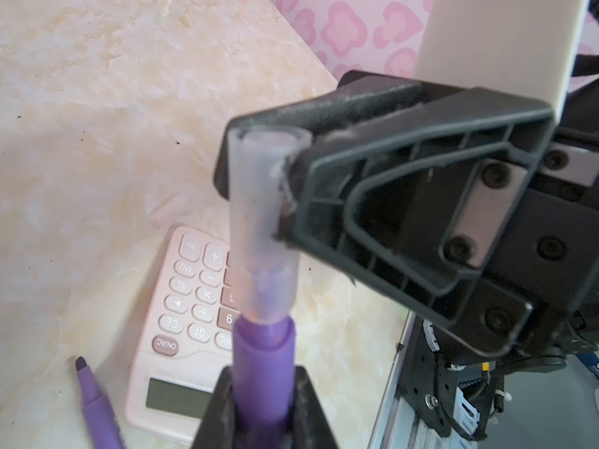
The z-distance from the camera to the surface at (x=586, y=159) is 10 cm.
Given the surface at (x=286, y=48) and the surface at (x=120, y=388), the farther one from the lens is the surface at (x=286, y=48).
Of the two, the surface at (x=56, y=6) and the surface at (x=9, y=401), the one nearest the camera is the surface at (x=9, y=401).
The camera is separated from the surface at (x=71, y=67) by 27 cm.
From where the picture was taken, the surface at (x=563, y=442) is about 51 cm away.
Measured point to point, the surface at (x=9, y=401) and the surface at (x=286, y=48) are 53 cm apart.
